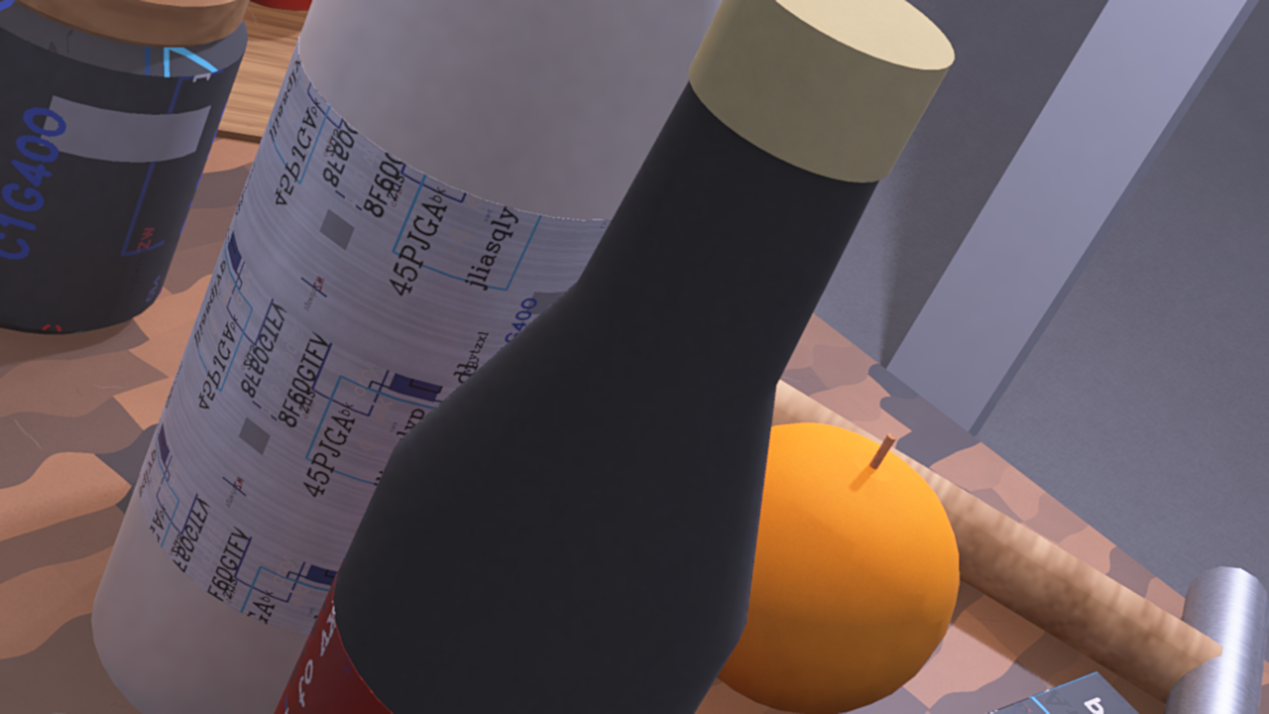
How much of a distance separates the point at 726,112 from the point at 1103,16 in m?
1.684

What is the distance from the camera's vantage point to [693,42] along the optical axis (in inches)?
12.99

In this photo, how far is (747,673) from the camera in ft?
1.542

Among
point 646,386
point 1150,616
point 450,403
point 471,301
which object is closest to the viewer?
point 646,386

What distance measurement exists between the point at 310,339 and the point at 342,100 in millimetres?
47

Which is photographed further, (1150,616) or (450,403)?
(1150,616)

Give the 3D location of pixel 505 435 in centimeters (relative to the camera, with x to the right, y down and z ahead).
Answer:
(-1.8, 1.1, 25.9)

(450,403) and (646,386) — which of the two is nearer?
(646,386)

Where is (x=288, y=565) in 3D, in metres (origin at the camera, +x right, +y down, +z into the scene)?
(-0.070, 0.042, 0.377)

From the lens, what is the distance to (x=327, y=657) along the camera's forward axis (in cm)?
28.2

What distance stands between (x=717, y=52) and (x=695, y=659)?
0.290 ft

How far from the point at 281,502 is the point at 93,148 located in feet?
0.449

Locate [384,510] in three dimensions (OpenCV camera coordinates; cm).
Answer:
(-3.6, 2.2, 27.1)

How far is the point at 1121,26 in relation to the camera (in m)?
1.821

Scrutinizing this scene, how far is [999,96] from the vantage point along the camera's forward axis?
305.6 centimetres

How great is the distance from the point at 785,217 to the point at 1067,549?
0.425m

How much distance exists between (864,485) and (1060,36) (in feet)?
10.452

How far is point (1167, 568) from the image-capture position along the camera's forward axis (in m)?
1.992

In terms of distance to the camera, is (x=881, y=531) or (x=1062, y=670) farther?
(x=1062, y=670)

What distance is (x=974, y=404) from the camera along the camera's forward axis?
6.561ft

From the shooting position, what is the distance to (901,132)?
0.777 ft

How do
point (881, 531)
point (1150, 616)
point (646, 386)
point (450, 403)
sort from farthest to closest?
point (1150, 616), point (881, 531), point (450, 403), point (646, 386)

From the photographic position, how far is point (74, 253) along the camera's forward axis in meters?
0.478
